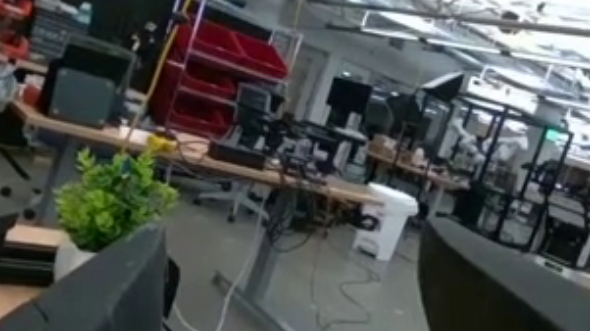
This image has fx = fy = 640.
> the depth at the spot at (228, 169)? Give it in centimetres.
247.3 centimetres
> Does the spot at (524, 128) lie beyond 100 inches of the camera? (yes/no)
yes
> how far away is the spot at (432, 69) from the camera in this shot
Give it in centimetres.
541.2 centimetres
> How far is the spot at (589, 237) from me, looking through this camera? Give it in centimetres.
493.5 centimetres
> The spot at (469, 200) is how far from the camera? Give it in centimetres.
522.1 centimetres
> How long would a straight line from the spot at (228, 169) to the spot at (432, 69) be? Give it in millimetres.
3356 millimetres
